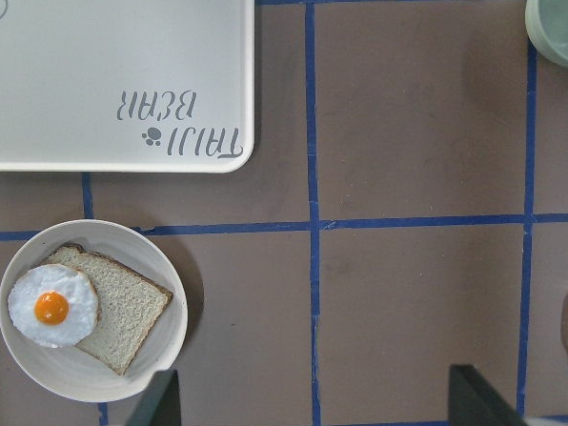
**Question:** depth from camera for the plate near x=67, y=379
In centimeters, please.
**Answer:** Close to 47.9 centimeters.

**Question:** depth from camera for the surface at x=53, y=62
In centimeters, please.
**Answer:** Close to 46.0 centimeters.

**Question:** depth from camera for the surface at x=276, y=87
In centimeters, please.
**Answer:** Close to 47.1 centimeters.

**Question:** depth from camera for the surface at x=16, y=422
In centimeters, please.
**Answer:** Close to 50.1 centimeters.

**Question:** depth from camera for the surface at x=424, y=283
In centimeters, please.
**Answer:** Close to 49.8 centimeters.

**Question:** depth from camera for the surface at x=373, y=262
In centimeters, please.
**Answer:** Close to 49.3 centimeters.

